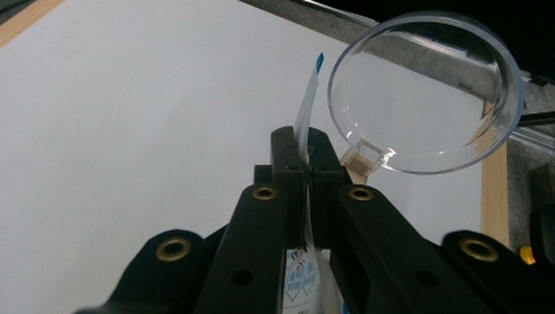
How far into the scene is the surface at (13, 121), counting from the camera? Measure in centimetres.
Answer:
25.0cm.
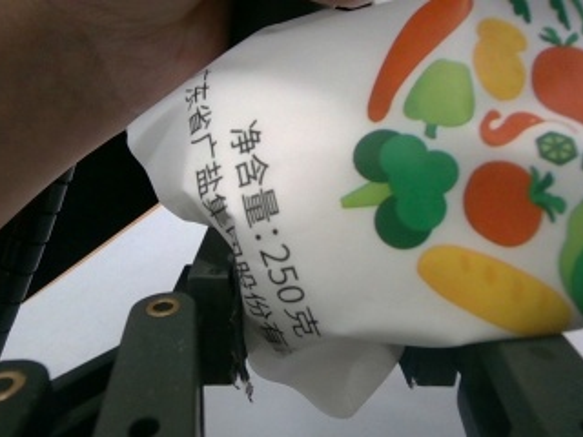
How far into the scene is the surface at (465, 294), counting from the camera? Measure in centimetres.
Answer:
6.3cm.
